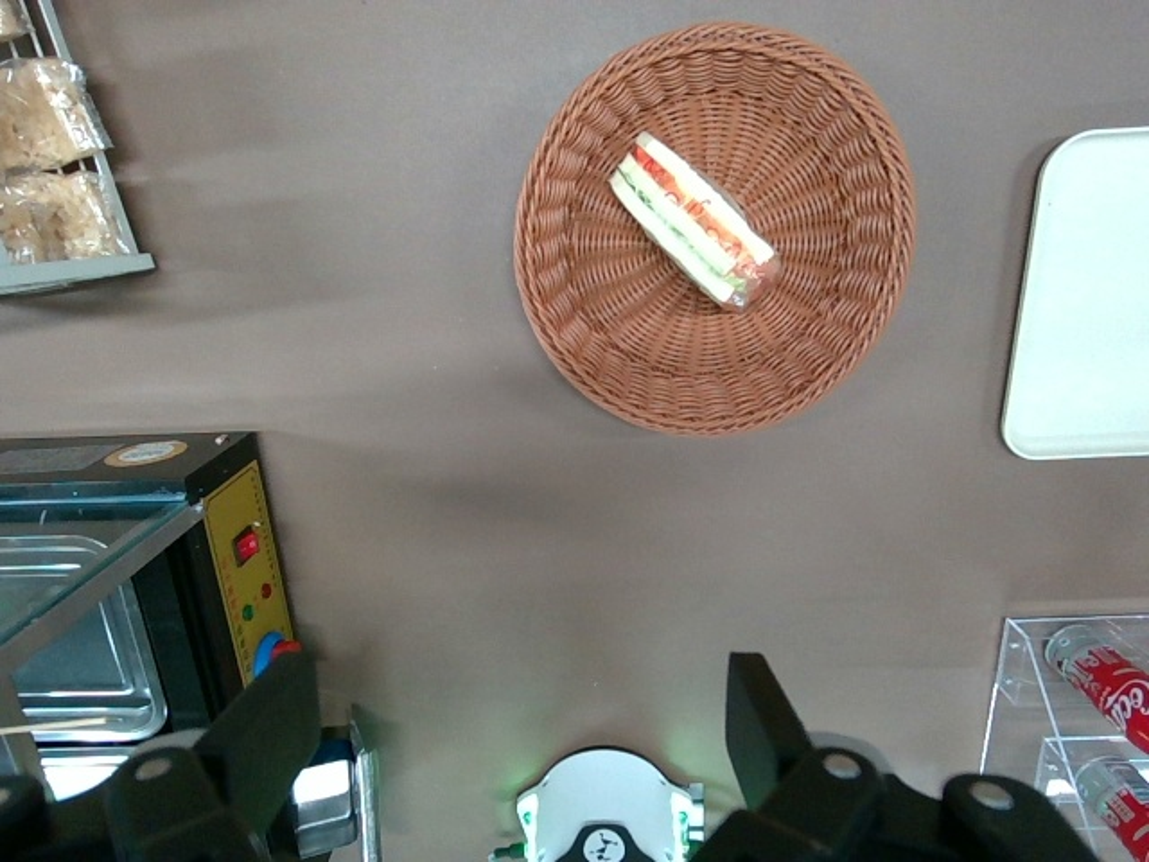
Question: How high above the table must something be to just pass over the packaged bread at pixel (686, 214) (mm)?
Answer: Approximately 132 millimeters

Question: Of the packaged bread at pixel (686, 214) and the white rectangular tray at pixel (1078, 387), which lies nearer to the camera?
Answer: The packaged bread

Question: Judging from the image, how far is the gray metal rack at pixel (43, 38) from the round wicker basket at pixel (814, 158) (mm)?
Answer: Approximately 583 millimeters

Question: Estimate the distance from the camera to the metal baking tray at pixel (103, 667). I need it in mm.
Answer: Approximately 595 millimeters

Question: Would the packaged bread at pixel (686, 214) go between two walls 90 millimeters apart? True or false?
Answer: True

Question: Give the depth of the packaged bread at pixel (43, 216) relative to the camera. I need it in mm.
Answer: Approximately 527 millimeters

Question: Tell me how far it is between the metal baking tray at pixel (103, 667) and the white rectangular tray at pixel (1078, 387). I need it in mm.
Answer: Approximately 870 millimeters

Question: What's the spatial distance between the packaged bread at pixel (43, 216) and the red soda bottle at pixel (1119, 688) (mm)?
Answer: Approximately 938 millimeters

